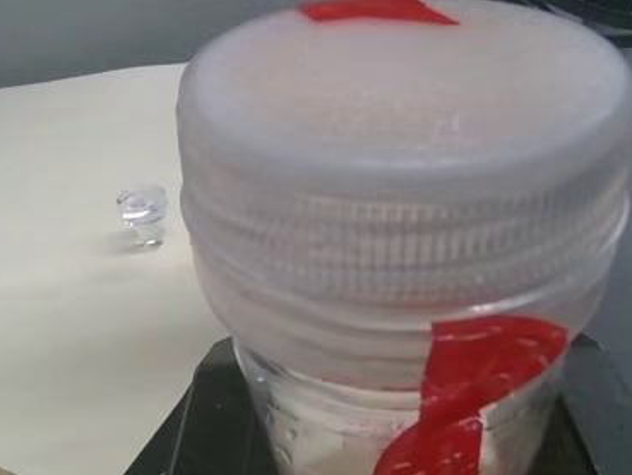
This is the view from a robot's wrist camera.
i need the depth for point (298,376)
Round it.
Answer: I'd say 6 centimetres.
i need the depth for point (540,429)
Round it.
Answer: I'd say 6 centimetres.
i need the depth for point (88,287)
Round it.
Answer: I'd say 37 centimetres.
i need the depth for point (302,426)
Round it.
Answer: I'd say 6 centimetres.
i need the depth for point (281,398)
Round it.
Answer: I'd say 6 centimetres.
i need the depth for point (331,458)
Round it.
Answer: I'd say 6 centimetres.
